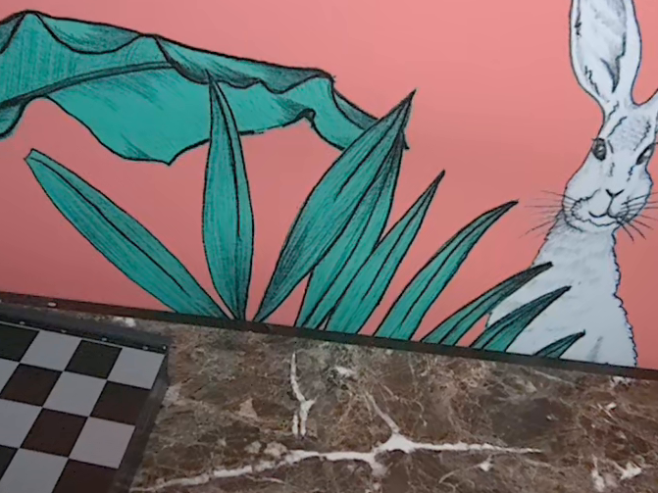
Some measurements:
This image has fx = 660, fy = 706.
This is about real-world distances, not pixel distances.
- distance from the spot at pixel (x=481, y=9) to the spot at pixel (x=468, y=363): 247 millimetres.
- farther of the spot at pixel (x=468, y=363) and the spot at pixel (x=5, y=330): The spot at pixel (x=468, y=363).
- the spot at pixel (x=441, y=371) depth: 505 millimetres.
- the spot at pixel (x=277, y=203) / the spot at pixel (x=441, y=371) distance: 173 millimetres.
